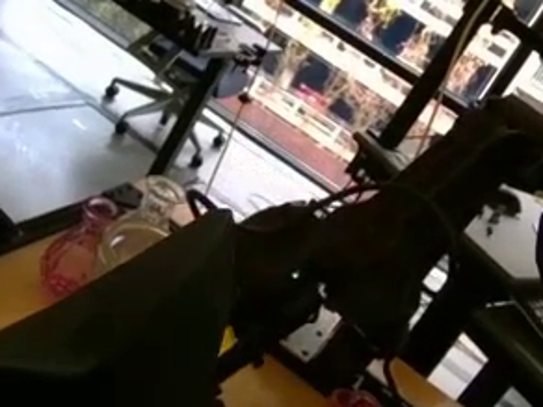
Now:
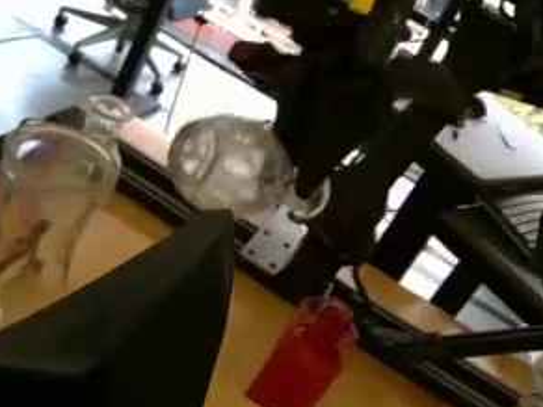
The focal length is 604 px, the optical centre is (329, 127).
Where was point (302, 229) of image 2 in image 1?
[335, 317]
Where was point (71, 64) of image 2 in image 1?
[117, 132]
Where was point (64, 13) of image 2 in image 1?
[115, 84]
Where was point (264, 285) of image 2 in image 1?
[296, 373]
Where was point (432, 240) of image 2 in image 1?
[462, 336]
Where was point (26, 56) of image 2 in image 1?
[77, 123]
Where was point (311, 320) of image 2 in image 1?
out of view
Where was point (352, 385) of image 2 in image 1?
out of view
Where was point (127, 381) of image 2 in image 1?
on the gripper
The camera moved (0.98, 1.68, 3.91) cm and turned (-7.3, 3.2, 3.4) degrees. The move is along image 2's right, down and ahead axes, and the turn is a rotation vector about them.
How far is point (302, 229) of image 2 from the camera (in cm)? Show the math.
Match in image 1: (335, 317)
Lens distortion: small
With the camera's turn undone = (335, 317) rotated by (7.3, -3.2, -3.4) degrees = (310, 236)
Disparity in x = 310 - 302 = 8 px, too small to triangulate
Depth ≈ 81.4 cm
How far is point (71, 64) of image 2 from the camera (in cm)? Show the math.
Match in image 1: (117, 132)
Lens distortion: small
With the camera's turn undone = (117, 132) rotated by (7.3, -3.2, -3.4) degrees = (75, 68)
Disparity in x = 75 - 71 = 4 px, too small to triangulate
Depth ≈ 257.1 cm
